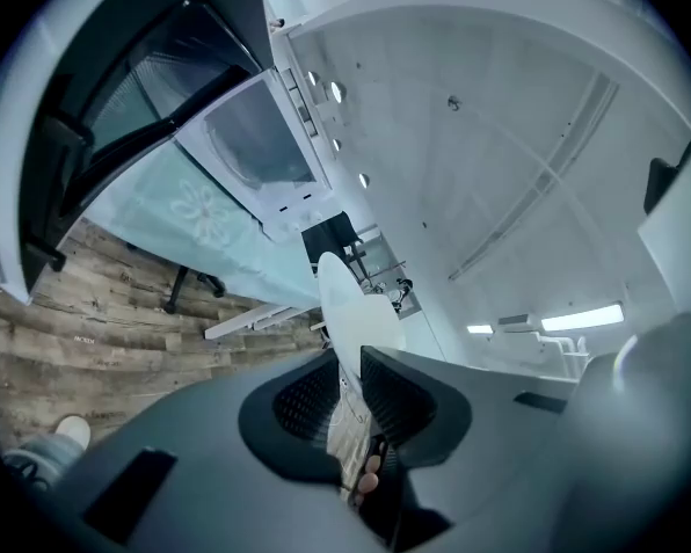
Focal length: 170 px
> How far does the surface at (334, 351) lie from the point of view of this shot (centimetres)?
Roughly 10.1 centimetres.
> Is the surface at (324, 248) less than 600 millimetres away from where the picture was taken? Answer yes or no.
No.
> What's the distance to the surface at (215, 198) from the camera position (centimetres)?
Roughly 33.8 centimetres.
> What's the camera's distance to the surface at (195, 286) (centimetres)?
Roughly 90.9 centimetres.
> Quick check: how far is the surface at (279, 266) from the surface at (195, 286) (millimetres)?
Roughly 817 millimetres.
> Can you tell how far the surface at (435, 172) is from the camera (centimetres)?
Roughly 310.0 centimetres.
